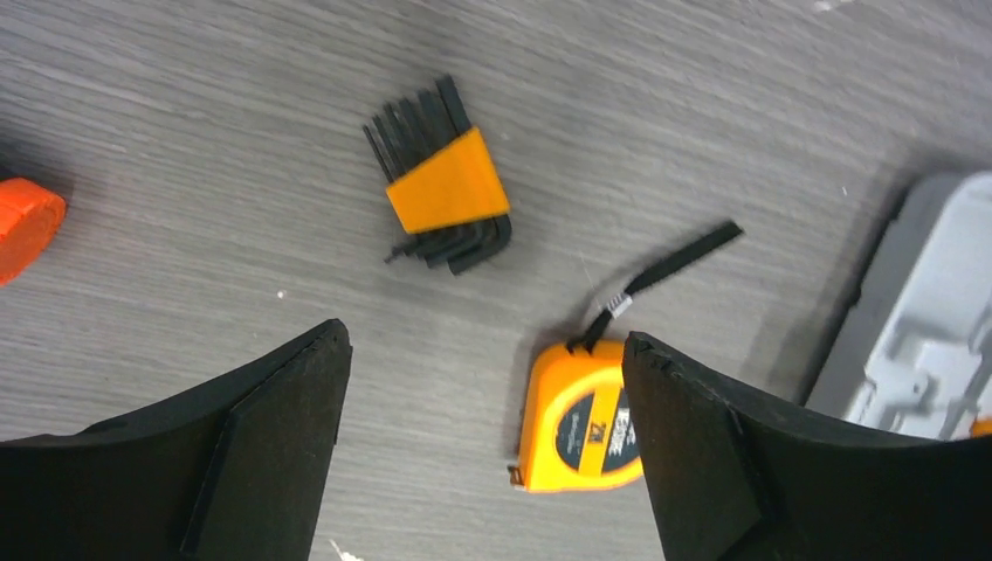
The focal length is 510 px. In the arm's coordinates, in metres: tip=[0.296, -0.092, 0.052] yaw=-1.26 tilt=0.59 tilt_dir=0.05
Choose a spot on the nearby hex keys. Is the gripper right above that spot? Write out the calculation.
Nearby hex keys: pixel (448, 188)
Going straight down, the gripper lands at: (468, 298)
Error right in the picture ≈ -0.006 m
Error up in the picture ≈ 0.042 m
Picture right, in the arm's axes = (cos(yaw), sin(yaw)) = (cos(-1.26), sin(-1.26)) = (0.306, -0.952)
Picture up, in the arm's axes = (-sin(yaw), cos(yaw)) = (0.952, 0.306)
Move = error right · picture right + error up · picture up = -0.006 · (0.306, -0.952) + 0.042 · (0.952, 0.306) = (0.038, 0.019) m
New position = tip + move = (0.296, -0.092) + (0.038, 0.019) = (0.334, -0.073) m
Length of the move = √(0.038² + 0.019²) = 0.042 m
Lined up (within 0.02 m)? 0.042 ≥ 0.02, so no
